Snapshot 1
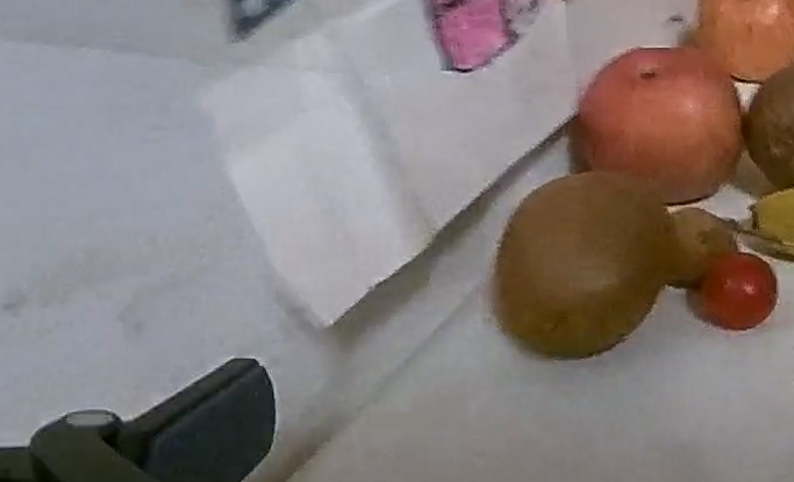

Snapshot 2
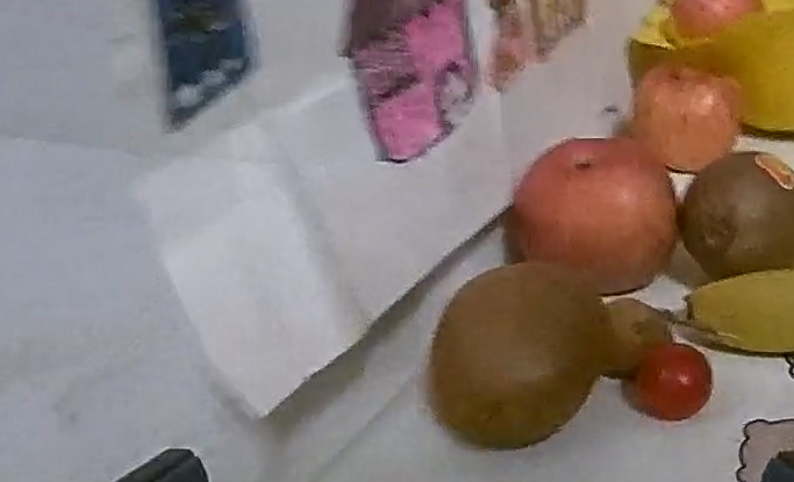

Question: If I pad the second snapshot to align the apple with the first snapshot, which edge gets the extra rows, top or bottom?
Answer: bottom

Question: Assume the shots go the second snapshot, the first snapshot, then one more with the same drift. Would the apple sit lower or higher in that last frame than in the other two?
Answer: higher

